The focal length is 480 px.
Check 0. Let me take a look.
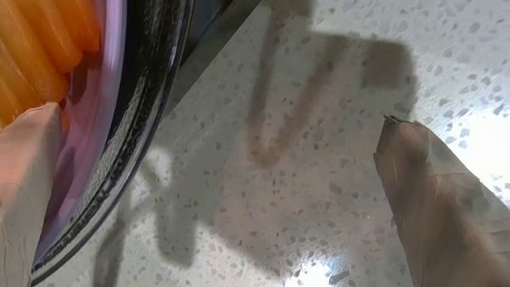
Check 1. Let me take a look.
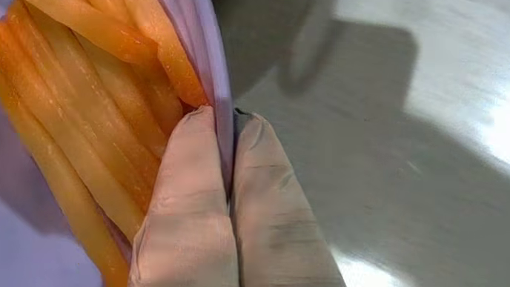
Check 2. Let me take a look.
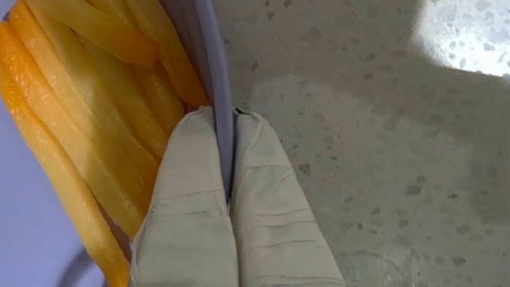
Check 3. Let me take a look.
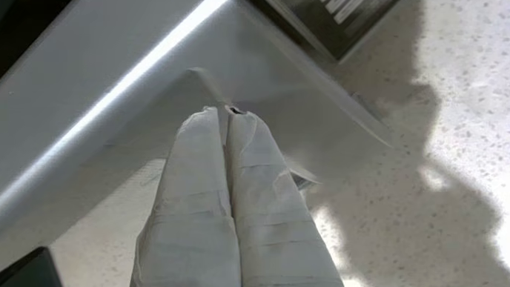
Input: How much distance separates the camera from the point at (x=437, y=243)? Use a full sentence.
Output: The point at (x=437, y=243) sits 13.7 in from the camera.
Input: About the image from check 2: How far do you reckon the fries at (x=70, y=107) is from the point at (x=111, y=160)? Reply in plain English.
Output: Straight-line distance, the fries at (x=70, y=107) to the point at (x=111, y=160): 0.9 in.
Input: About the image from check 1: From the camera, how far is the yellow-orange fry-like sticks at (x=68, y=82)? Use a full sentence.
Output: From the look of it, the yellow-orange fry-like sticks at (x=68, y=82) are 5.7 in from the camera.
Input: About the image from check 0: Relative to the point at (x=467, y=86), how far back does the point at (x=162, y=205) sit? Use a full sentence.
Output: Measured from the camera, the point at (x=162, y=205) sits behind the point at (x=467, y=86) by 1.2 in.
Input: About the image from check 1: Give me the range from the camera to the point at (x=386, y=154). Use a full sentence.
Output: Measured from the camera, the point at (x=386, y=154) is 8.4 in away.
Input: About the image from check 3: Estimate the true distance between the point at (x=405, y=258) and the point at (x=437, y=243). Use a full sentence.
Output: Taking depth into account, the point at (x=405, y=258) and the point at (x=437, y=243) are 0.9 in apart.
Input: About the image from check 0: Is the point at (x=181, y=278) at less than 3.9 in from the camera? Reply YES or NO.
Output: NO
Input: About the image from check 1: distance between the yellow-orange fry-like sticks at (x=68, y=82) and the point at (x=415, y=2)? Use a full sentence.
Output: The distance of the yellow-orange fry-like sticks at (x=68, y=82) from the point at (x=415, y=2) is about 5.4 in.
